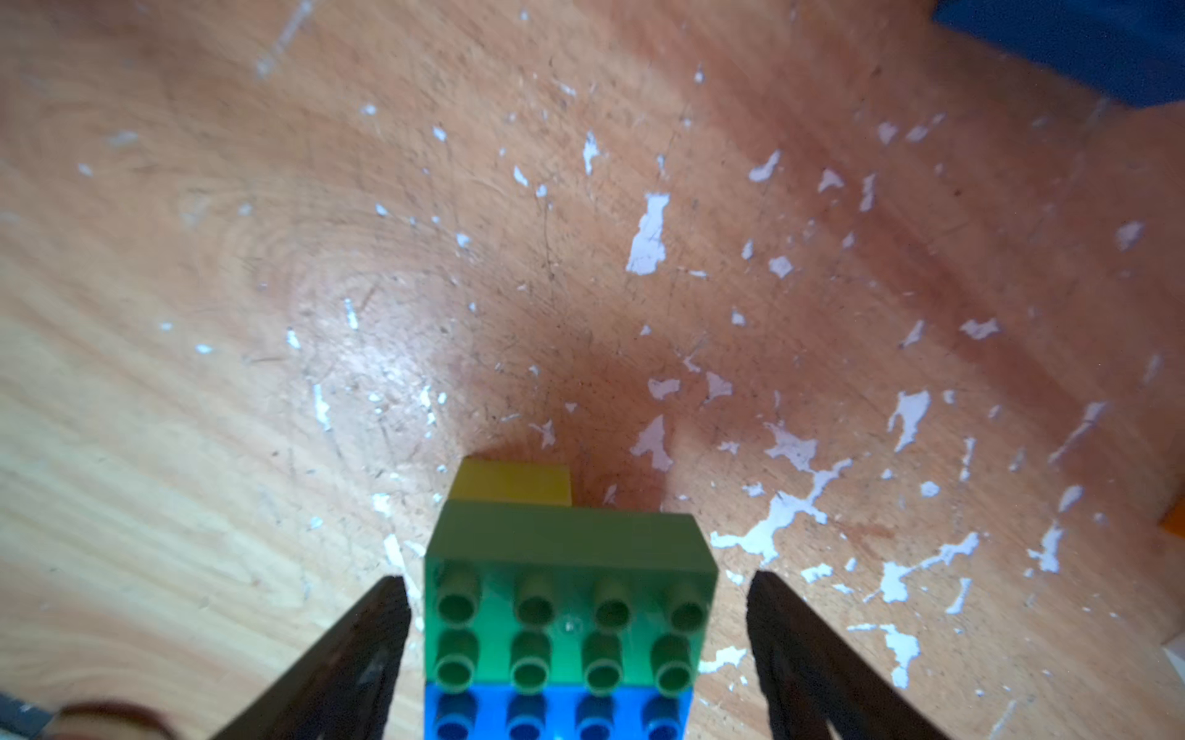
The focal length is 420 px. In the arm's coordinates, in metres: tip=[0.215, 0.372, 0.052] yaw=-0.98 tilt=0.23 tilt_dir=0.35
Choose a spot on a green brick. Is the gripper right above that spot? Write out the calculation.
Green brick: at (570, 614)
Going straight down, the gripper lands at: (584, 598)
Gap right in the image ≈ -0.003 m
Gap up in the image ≈ 0.002 m
Image right, in the arm's axes = (cos(yaw), sin(yaw)) = (cos(-0.98), sin(-0.98)) = (0.557, -0.830)
Image up, in the arm's axes = (-sin(yaw), cos(yaw)) = (0.830, 0.557)
Move = gap right × image right + gap up × image up = -0.003 × (0.557, -0.830) + 0.002 × (0.830, 0.557) = (0.000, 0.004) m
Goal = tip + move = (0.215, 0.372) + (0.000, 0.004) = (0.215, 0.376) m
Length of the move = √(0.000² + 0.004²) = 0.004 m
Lined up (within 0.02 m)? 0.004 < 0.02, so yes
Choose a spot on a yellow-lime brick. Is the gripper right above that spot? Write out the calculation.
Yellow-lime brick: at (514, 481)
Going straight down, the gripper lands at: (584, 598)
Gap right in the image ≈ -0.018 m
Gap up in the image ≈ 0.016 m
Image right, in the arm's axes = (cos(yaw), sin(yaw)) = (cos(-0.98), sin(-0.98)) = (0.557, -0.830)
Image up, in the arm's axes = (-sin(yaw), cos(yaw)) = (0.830, 0.557)
Move = gap right × image right + gap up × image up = -0.018 × (0.557, -0.830) + 0.016 × (0.830, 0.557) = (0.003, 0.024) m
Goal = tip + move = (0.215, 0.372) + (0.003, 0.024) = (0.218, 0.396) m
Length of the move = √(0.003² + 0.024²) = 0.024 m
Lined up (within 0.02 m)? 0.024 ≥ 0.02, so no
